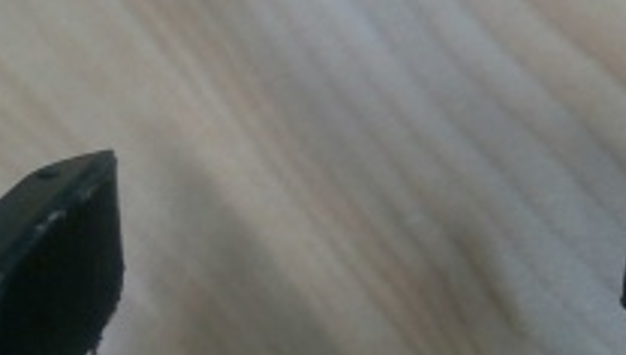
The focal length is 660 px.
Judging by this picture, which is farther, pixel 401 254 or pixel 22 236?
pixel 401 254

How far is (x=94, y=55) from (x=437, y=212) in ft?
0.25

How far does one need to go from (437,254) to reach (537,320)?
22 mm

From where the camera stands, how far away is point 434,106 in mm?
132

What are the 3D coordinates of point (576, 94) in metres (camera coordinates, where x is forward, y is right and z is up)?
(0.133, 0.054, 0.017)

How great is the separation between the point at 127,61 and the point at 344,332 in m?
0.07

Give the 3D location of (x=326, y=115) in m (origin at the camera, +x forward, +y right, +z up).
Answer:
(0.130, 0.003, 0.012)

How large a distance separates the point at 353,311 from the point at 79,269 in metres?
0.06

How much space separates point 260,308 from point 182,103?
4.3cm

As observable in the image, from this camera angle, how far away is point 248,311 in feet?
0.40

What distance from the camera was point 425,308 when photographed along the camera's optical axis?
4.86 inches

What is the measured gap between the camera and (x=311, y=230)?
0.13m

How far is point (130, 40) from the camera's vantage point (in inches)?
5.19

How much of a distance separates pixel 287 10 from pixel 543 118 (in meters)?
0.06

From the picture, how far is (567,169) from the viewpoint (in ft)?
0.43

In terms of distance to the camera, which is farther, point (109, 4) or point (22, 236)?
point (109, 4)

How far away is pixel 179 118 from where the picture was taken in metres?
0.13

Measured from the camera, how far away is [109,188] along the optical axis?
0.301ft

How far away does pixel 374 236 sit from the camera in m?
0.13

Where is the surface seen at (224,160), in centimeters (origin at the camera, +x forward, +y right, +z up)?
(12.8, -1.7, 0.3)
